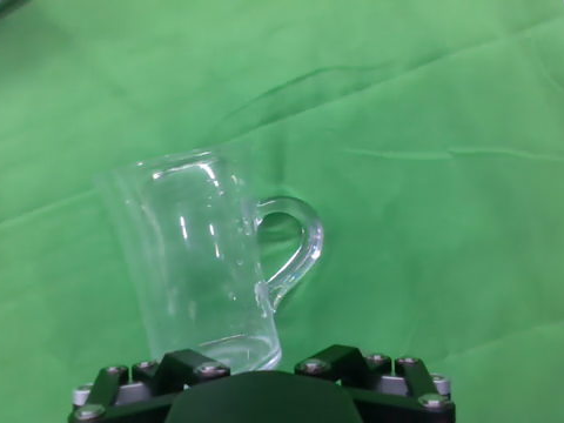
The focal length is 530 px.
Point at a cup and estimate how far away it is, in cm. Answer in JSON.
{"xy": [186, 209], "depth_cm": 34.4}
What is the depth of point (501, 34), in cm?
33.1
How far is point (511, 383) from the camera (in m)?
0.328
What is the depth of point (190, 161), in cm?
34.4
